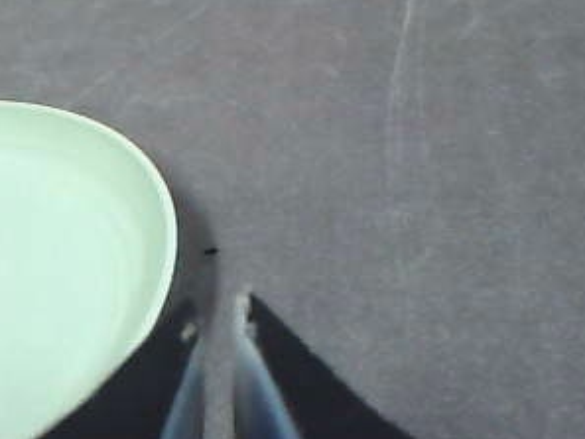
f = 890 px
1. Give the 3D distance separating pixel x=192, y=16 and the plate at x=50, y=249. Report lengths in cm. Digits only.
18.0
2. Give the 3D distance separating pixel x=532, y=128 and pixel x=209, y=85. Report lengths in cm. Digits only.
13.8
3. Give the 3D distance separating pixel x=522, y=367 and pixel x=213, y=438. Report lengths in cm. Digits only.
9.1
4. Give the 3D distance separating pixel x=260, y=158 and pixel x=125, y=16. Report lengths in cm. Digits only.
14.8
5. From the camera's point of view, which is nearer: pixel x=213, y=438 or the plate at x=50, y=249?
pixel x=213, y=438
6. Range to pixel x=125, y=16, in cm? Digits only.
45.0
